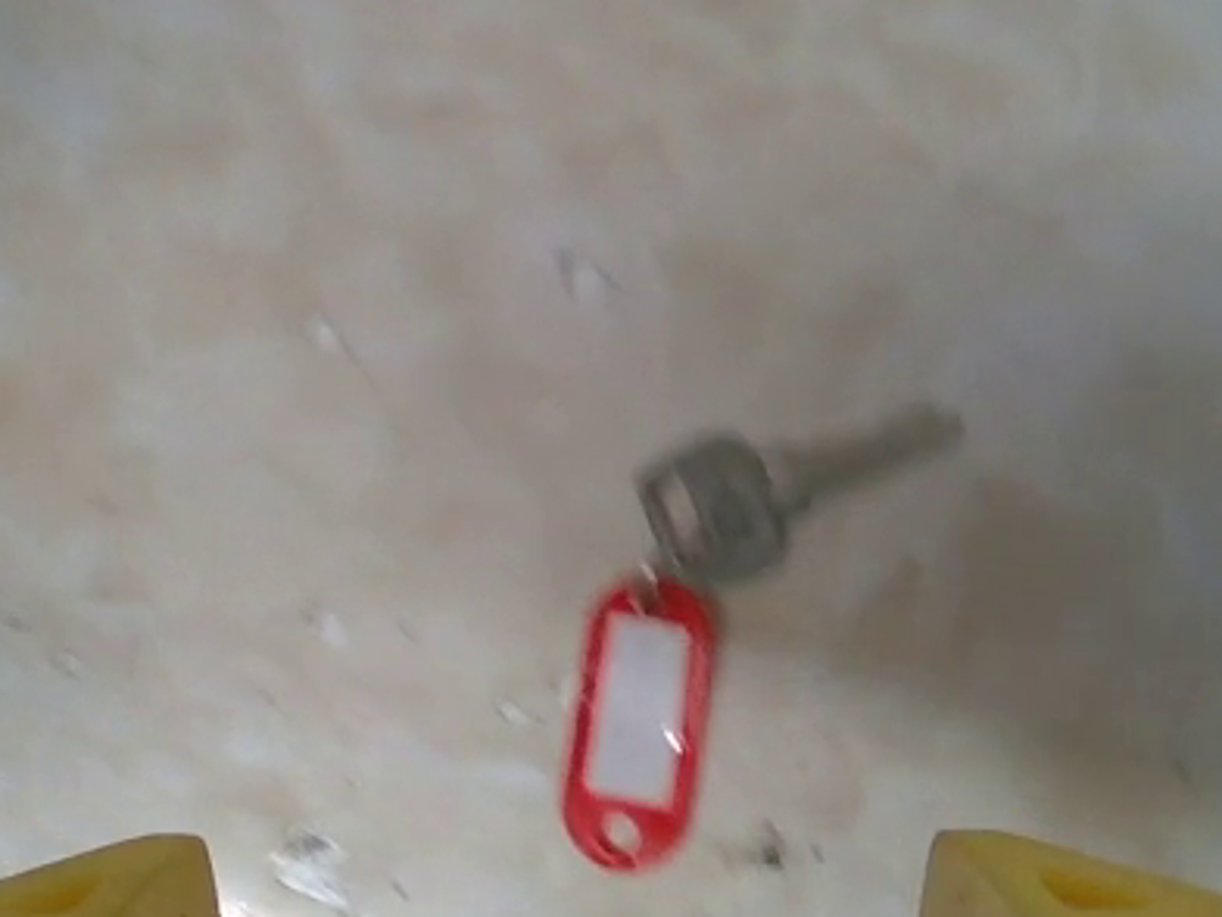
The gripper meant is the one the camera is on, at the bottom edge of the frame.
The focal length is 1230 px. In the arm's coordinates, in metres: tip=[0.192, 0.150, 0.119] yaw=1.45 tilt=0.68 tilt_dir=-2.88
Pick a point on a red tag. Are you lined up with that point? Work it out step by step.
Red tag: pixel (646, 662)
Where the gripper would land if it went straight down: (760, 757)
Gap right in the picture ≈ -0.018 m
Gap up in the picture ≈ 0.015 m
Picture right, in the arm's axes = (cos(yaw), sin(yaw)) = (cos(1.45), sin(1.45)) = (0.121, 0.993)
Picture up, in the arm's axes = (-sin(yaw), cos(yaw)) = (-0.993, 0.121)
Move = gap right × picture right + gap up × picture up = -0.018 × (0.121, 0.993) + 0.015 × (-0.993, 0.121) = (-0.017, -0.016) m
Goal = tip + move = (0.192, 0.150) + (-0.017, -0.016) = (0.175, 0.134) m
Distance to move = √((-0.017)² + (-0.016)²) = 0.023 m
Lined up (within 0.02 m)? 0.023 ≥ 0.02, so no
